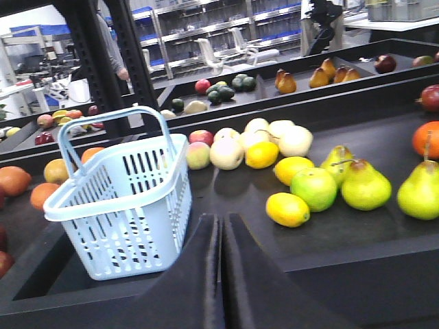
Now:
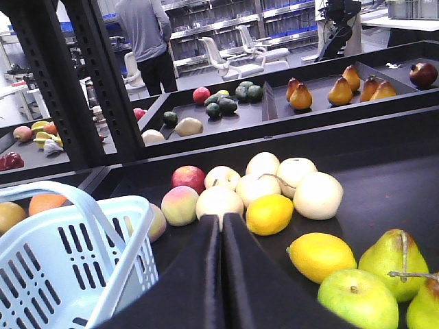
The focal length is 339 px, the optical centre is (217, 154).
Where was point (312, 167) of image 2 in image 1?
[292, 123]
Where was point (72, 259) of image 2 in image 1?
[130, 179]
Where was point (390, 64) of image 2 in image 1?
[362, 58]
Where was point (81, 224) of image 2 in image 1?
[138, 154]
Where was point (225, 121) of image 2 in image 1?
[224, 105]
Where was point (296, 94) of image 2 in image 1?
[283, 82]
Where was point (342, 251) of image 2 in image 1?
[307, 162]
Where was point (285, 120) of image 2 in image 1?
[273, 99]
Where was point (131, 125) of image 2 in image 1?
[154, 102]
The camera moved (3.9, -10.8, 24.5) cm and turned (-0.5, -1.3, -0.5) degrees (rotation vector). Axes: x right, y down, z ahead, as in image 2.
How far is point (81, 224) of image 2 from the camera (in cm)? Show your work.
Match in image 1: (138, 154)
Lens distortion: small
Without the rotation = (138, 154) rotated by (0.5, 1.3, 0.5) degrees = (146, 150)
Disparity in y = 150 − 224 = -74 px
Pixels from centre = 150 − 154 = -4 px
Depth = (focal length × move down − pixels from centre × move ahead) / disparity = (339 × (-10.8) − (-4) × 24.5) / (-74) = (-3661.2 − (-98)) / (-74) = -3563.2 / (-74) = 48.2 cm
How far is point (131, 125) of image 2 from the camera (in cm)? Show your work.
Match in image 1: (154, 102)
Lens distortion: small
Without the rotation = (154, 102) rotated by (0.5, 1.3, 0.5) degrees = (162, 99)
Disparity in x = 162 − 131 = 31 px
Pixels from centre = 162 − 217 = -55 px
Depth = (focal length × move right − pixels from centre × move ahead) / disparity = (339 × 3.9 − (-55) × 24.5) / 31 = (1322.1 − (-1347.5)) / 31 = 2669.6 / 31 = 86.1 cm
